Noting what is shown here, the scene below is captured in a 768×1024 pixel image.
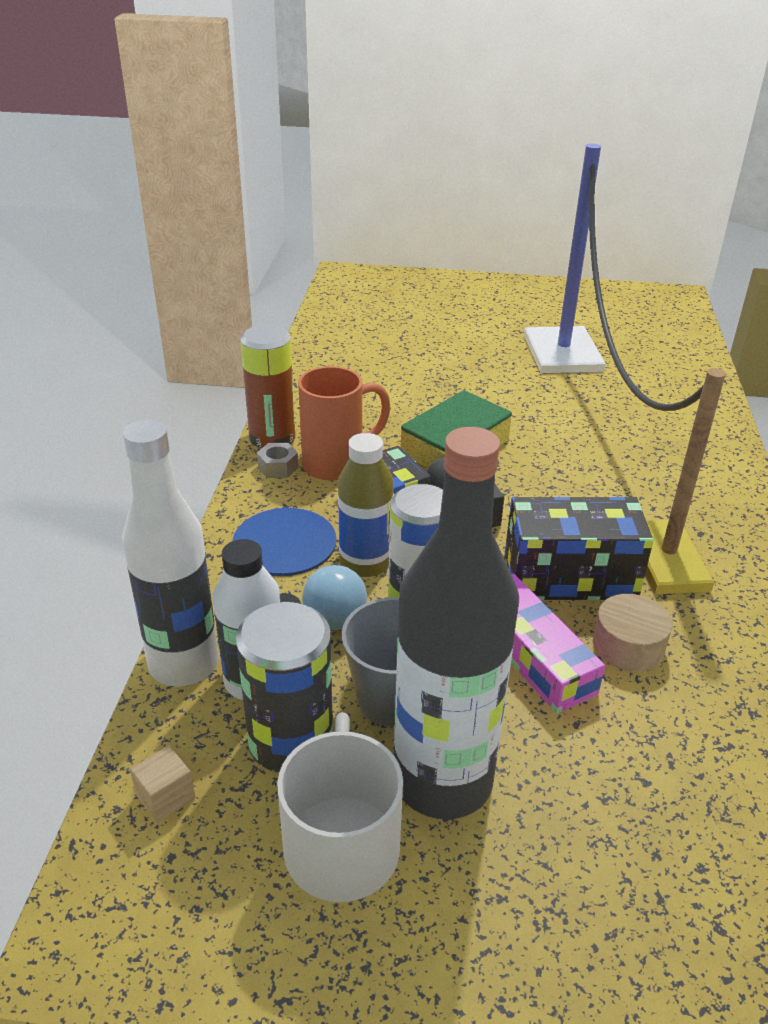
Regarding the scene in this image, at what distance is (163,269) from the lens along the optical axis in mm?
2544

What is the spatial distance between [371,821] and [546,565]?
0.286 metres

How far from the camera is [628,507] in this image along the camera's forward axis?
845 millimetres

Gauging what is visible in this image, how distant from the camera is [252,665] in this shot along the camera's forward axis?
24.62 inches

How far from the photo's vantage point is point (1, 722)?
1.738 m

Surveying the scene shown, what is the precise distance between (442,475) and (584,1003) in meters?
0.515

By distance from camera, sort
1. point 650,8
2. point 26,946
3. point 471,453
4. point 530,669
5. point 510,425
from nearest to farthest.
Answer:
point 471,453, point 26,946, point 530,669, point 510,425, point 650,8

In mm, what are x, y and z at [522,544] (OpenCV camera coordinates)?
(122, 29, 809)

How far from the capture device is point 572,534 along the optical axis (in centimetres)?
81.2

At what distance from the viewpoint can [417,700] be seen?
600 mm

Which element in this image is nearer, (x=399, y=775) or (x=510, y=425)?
(x=399, y=775)

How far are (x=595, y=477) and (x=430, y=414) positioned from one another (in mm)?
195

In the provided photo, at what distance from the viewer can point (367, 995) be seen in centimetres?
56.5

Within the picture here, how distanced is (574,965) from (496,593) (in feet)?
0.807

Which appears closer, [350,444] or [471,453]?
[471,453]

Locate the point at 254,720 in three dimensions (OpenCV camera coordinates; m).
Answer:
(-0.094, 0.151, 0.664)

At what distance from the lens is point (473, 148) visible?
1.342 m
